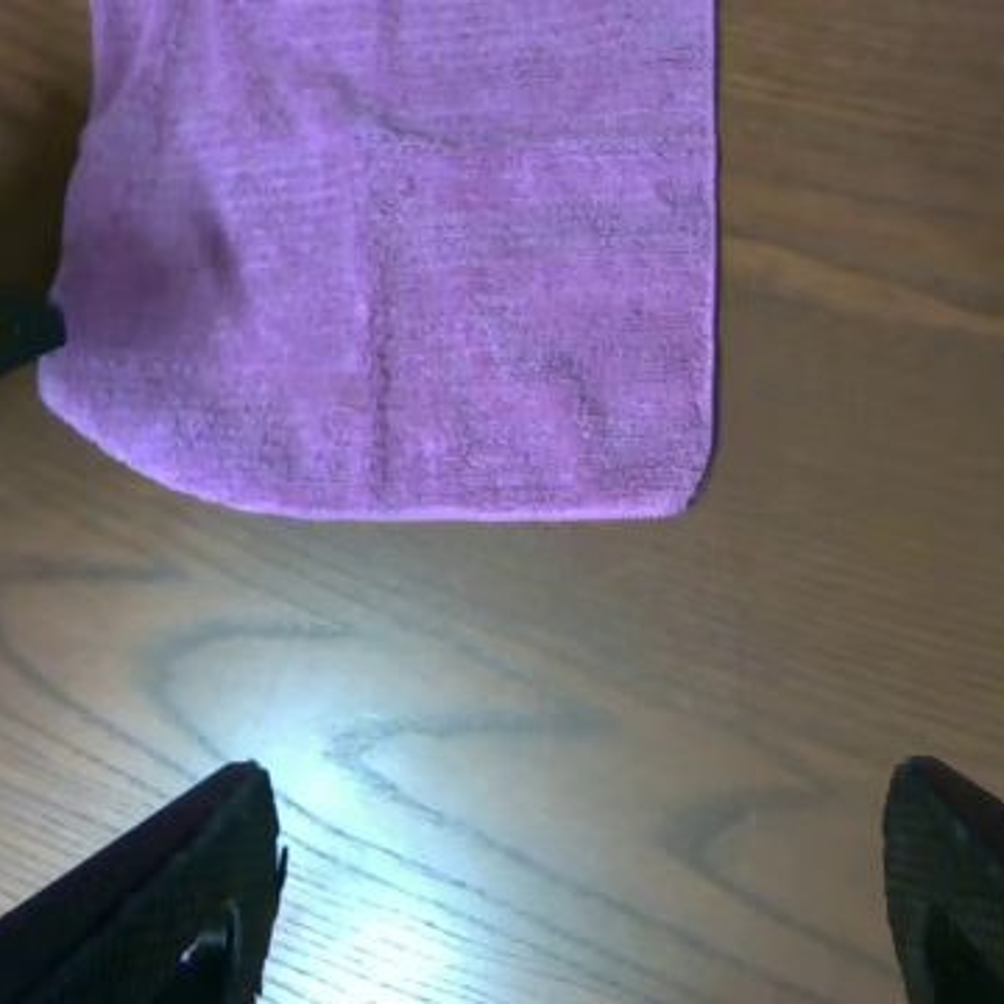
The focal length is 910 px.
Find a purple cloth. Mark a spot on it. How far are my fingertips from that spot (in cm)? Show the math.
Where the fingertips would meet: at (567, 830), depth ≈ 9.5 cm
Purple cloth: at (389, 274), depth ≈ 38.3 cm
Ahead = object depth − fingertip depth = 38.3 − 9.5 = 28.8 cm
Right of the fingertips ≈ -7.6 cm
Down from the fingertips ≈ -12.9 cm
Straight-line distance = √(ahead² + right² + down²) = √(28.8² + (-7.6)² + (-12.9)²) = 32.5 cm
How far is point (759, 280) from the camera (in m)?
0.36
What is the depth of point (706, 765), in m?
0.35
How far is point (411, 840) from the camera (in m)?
0.36
